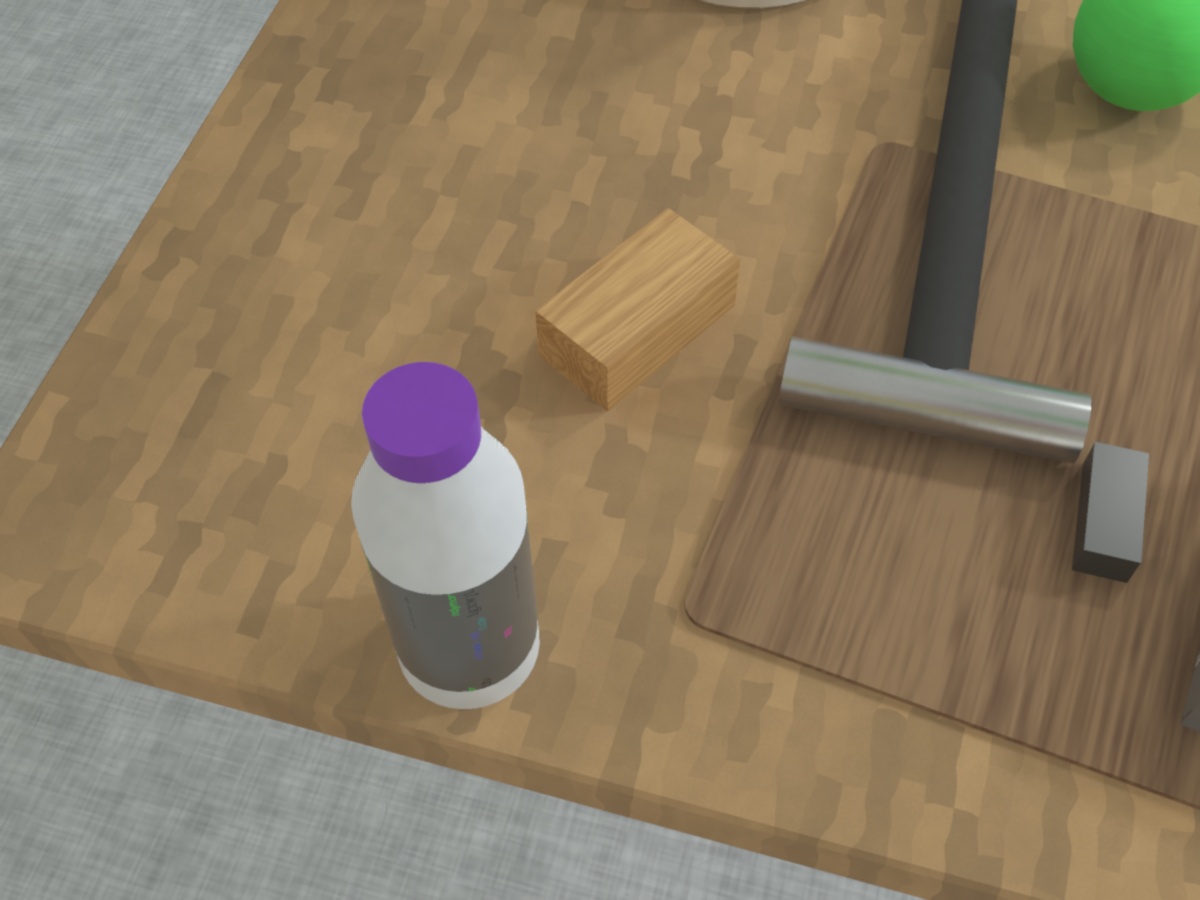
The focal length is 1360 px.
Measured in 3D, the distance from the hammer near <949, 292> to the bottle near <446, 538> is 0.246 m.
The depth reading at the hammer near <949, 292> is 0.520 m.
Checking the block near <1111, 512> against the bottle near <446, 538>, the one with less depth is the bottle.
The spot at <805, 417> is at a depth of 0.520 m.
